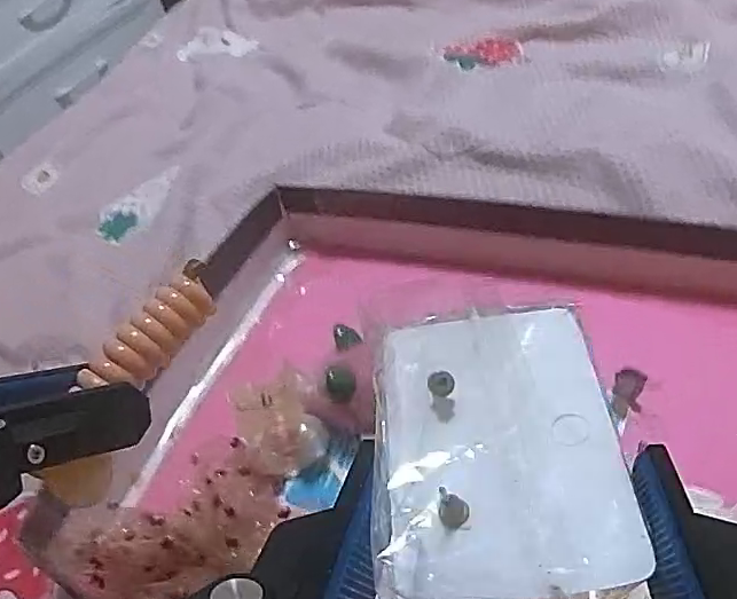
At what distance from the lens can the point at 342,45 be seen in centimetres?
55.4

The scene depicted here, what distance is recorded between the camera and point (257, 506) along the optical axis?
250 millimetres

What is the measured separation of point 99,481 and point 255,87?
1.365ft

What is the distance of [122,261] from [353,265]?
0.155m

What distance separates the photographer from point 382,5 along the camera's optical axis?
0.609 meters

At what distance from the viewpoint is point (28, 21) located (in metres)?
1.252

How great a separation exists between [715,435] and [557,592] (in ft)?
0.577

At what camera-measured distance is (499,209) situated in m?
0.313

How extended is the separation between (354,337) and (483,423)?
0.164 meters

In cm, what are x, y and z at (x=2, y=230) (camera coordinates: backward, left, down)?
(-49.4, 28.8, -5.1)

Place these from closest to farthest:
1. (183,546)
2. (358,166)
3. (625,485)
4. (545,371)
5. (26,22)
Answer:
(625,485) < (545,371) < (183,546) < (358,166) < (26,22)

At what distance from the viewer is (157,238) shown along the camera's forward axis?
42.0cm

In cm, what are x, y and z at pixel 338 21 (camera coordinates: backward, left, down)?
(-60.1, 3.4, -24.8)

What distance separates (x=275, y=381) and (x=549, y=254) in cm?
13.4

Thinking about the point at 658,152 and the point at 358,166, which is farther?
the point at 358,166

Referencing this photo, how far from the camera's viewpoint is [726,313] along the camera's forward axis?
272mm

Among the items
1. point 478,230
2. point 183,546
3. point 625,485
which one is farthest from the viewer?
point 478,230

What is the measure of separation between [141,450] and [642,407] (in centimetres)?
21.8

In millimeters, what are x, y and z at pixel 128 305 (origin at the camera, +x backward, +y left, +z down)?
(-383, 136, 3)

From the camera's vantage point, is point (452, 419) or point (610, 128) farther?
point (610, 128)

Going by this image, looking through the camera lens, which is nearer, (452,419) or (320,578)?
(320,578)

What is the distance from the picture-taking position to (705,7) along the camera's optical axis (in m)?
0.447

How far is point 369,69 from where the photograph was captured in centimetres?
51.0
